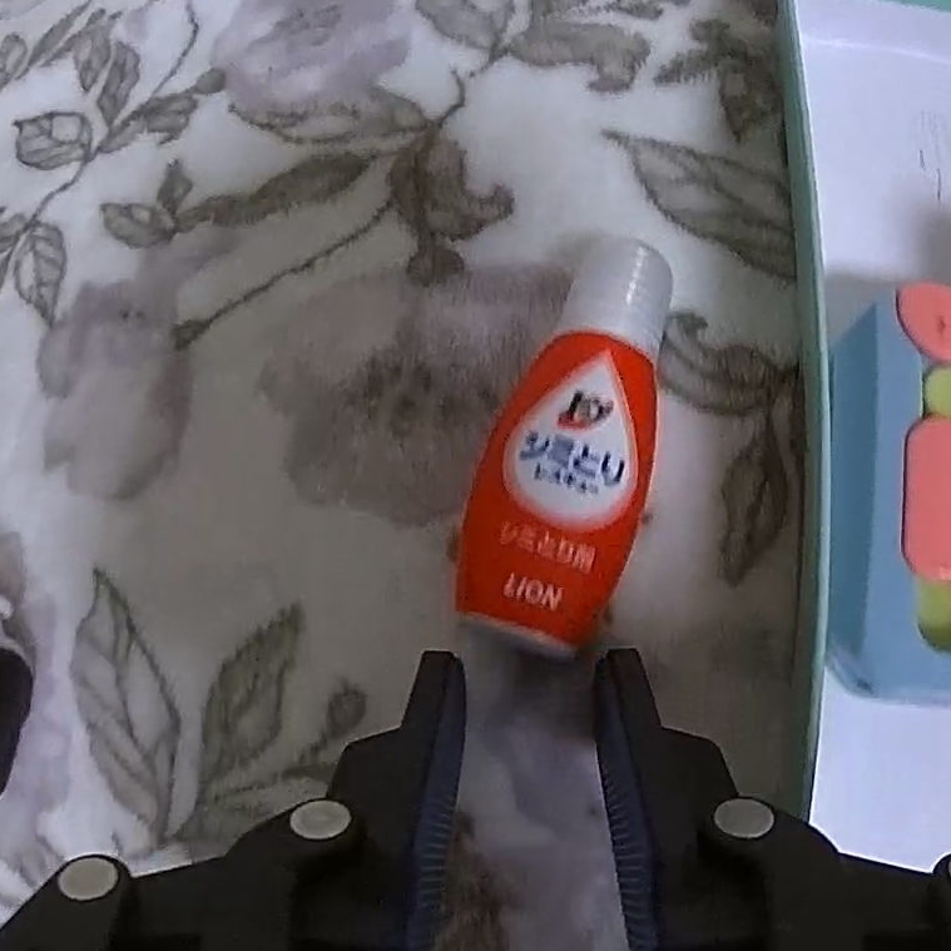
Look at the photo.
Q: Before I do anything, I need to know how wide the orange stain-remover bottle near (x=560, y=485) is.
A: Around 25 mm.
